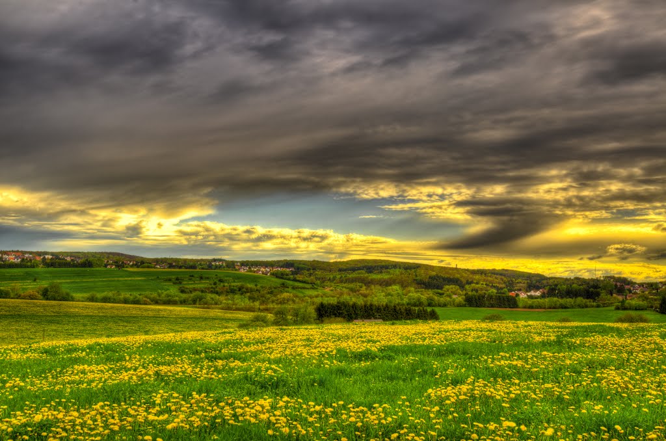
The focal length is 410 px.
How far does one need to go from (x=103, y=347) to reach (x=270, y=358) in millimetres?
11141

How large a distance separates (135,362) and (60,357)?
17.8ft

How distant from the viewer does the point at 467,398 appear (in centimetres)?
989

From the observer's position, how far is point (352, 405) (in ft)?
30.6

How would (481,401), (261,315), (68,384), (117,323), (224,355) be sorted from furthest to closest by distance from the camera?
(117,323)
(261,315)
(224,355)
(68,384)
(481,401)

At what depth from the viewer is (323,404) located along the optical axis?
9664 mm

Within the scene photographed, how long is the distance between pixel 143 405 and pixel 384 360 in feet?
28.4

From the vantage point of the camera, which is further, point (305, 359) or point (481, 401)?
point (305, 359)

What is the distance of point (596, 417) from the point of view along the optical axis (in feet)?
27.6

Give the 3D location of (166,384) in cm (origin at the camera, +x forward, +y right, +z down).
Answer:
(1232, -501, 493)

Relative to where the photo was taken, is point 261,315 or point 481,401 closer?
point 481,401

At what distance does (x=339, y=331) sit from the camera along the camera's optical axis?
29.8 metres

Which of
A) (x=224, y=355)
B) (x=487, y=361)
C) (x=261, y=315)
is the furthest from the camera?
(x=261, y=315)

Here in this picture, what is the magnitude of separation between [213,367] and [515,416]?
10.2 m

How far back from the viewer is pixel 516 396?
10219 millimetres

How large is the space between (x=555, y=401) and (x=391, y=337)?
47.8 ft

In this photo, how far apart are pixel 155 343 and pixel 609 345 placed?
2323 centimetres

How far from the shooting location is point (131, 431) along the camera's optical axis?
7879 mm

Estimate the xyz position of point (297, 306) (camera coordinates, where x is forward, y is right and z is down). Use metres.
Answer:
(77.06, -6.68, 16.12)

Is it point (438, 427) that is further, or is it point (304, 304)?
point (304, 304)

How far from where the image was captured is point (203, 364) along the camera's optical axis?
1562 cm

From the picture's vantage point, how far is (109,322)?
73312mm

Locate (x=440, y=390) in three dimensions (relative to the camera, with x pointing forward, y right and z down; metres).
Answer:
(10.59, 2.79, 4.40)
